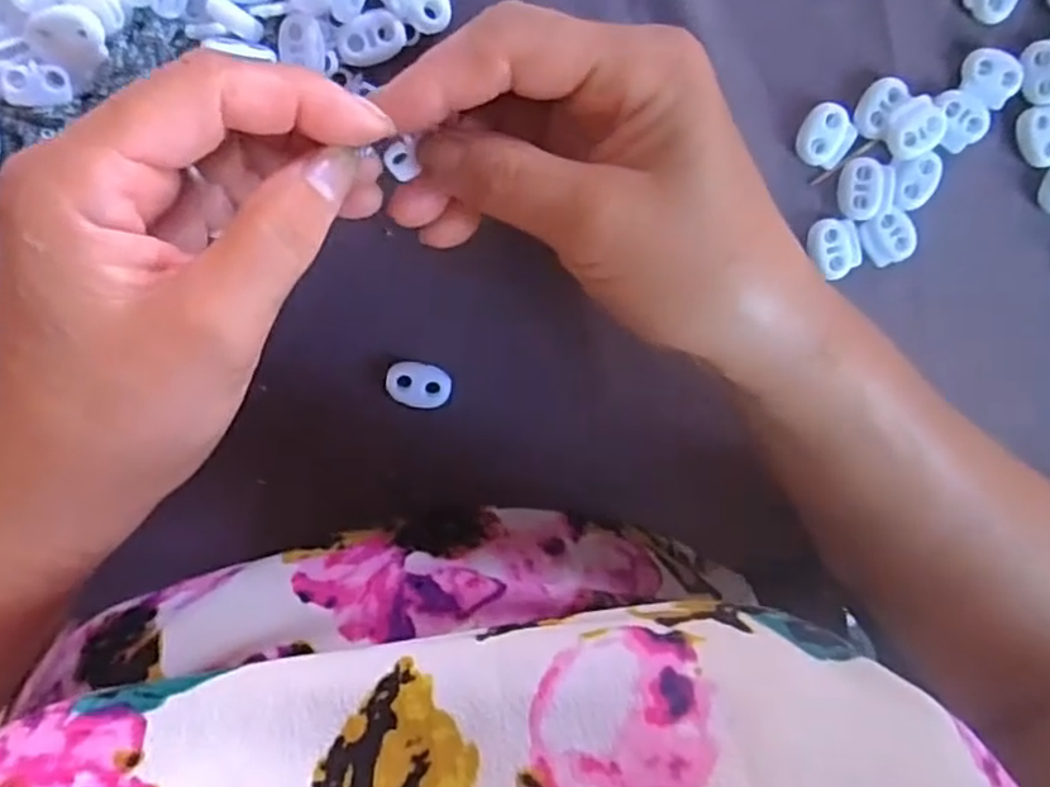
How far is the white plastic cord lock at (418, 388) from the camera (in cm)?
29.0
